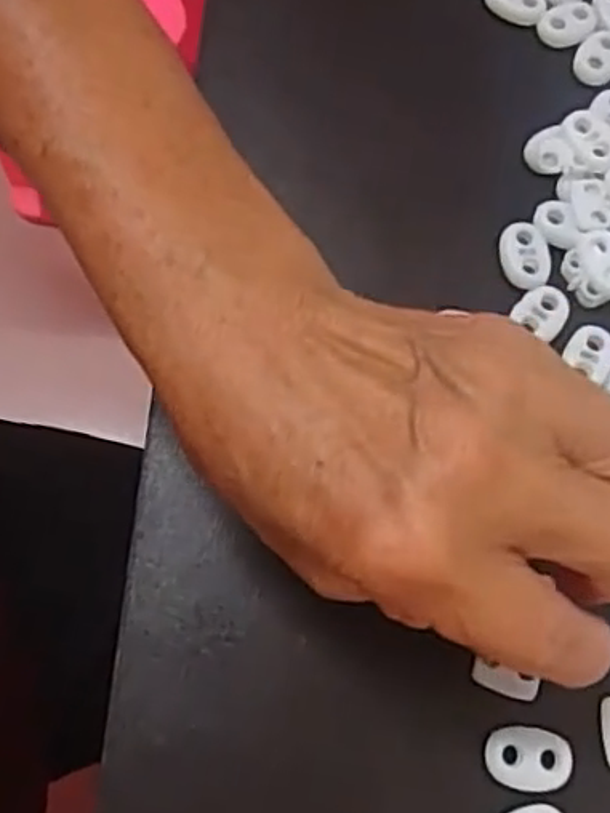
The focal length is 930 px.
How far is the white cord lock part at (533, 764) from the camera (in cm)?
24.2
